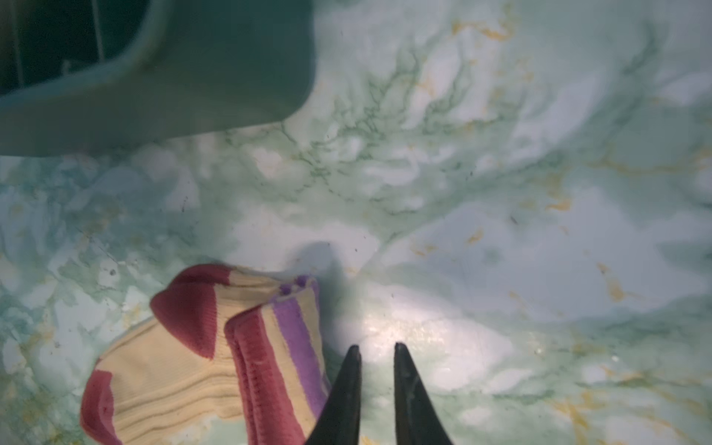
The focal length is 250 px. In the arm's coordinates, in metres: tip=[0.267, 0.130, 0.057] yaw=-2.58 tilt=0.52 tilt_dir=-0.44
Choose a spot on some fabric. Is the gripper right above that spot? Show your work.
Fabric: pixel (273, 336)
Spot straight below the gripper: (396, 309)
Gap right in the picture ≈ -0.053 m
Gap up in the picture ≈ -0.004 m
Picture right, in the arm's axes = (cos(yaw), sin(yaw)) = (cos(-2.58), sin(-2.58)) = (-0.846, -0.533)
Picture up, in the arm's axes = (-sin(yaw), cos(yaw)) = (0.533, -0.846)
Move = gap right * picture right + gap up * picture up = -0.053 * (-0.846, -0.533) + (-0.004) * (0.533, -0.846) = (0.043, 0.032) m
Goal = tip + move = (0.267, 0.130) + (0.043, 0.032) = (0.310, 0.162) m
Distance to move = sqrt(0.043^2 + 0.032^2) = 0.054 m
Lined up (within 0.02 m)? 0.054 >= 0.02, so no
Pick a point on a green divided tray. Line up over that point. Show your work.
Green divided tray: pixel (117, 73)
Spot straight below the gripper: (396, 309)
Gap right in the picture ≈ -0.065 m
Gap up in the picture ≈ 0.090 m
Picture right, in the arm's axes = (cos(yaw), sin(yaw)) = (cos(-2.58), sin(-2.58)) = (-0.846, -0.533)
Picture up, in the arm's axes = (-sin(yaw), cos(yaw)) = (0.533, -0.846)
Move = gap right * picture right + gap up * picture up = -0.065 * (-0.846, -0.533) + 0.090 * (0.533, -0.846) = (0.103, -0.041) m
Goal = tip + move = (0.267, 0.130) + (0.103, -0.041) = (0.370, 0.089) m
Distance to move = sqrt(0.103^2 + (-0.041)^2) = 0.111 m
Lined up before moving (within 0.02 m)? 0.111 >= 0.02, so no
